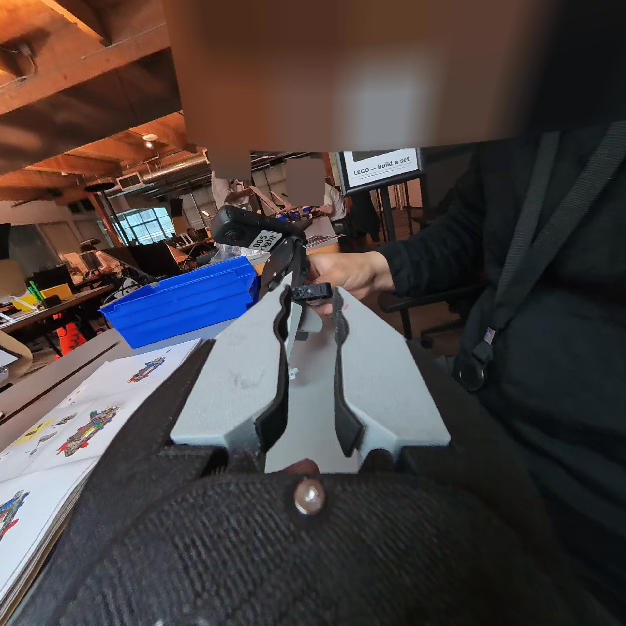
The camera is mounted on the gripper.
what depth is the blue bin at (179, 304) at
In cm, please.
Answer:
54.0cm
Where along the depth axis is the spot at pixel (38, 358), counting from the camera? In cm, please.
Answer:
304.9cm
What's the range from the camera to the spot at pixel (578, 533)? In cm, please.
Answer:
15.6cm
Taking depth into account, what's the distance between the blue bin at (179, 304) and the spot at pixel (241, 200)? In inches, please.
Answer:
60.7in
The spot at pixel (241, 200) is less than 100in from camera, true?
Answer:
Yes
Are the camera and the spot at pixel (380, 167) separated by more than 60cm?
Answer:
Yes
